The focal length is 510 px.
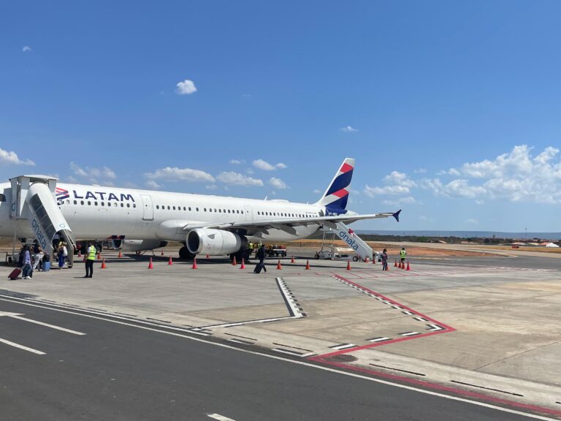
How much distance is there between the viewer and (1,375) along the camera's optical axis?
271 inches

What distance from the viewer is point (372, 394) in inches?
263

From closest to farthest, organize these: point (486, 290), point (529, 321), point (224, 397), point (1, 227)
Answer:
1. point (224, 397)
2. point (529, 321)
3. point (486, 290)
4. point (1, 227)

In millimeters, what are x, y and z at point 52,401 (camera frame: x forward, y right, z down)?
(5917, -2649, 2224)

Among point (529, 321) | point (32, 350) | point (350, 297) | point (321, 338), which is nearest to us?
point (32, 350)

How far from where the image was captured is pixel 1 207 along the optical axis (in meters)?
27.3

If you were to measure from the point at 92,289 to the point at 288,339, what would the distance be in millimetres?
9943

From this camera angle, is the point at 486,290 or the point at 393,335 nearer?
the point at 393,335

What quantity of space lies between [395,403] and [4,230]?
27230mm

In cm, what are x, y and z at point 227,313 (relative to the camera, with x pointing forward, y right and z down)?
(1308, -135, 264)

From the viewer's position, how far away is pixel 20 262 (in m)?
24.1

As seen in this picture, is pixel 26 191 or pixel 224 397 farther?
pixel 26 191

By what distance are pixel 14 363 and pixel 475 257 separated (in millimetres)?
59145

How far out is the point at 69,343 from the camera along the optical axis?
9030 mm

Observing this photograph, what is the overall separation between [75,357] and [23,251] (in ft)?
53.5

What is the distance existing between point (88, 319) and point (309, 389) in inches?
269

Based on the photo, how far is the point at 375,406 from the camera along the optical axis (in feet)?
20.3

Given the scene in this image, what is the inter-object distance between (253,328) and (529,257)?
62.1 meters

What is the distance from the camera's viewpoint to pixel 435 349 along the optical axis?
9.70 meters

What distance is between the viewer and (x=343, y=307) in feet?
48.9

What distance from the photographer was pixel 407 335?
431 inches

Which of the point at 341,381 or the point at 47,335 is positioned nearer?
the point at 341,381

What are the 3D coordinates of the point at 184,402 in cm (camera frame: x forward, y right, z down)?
(608, -114, 228)
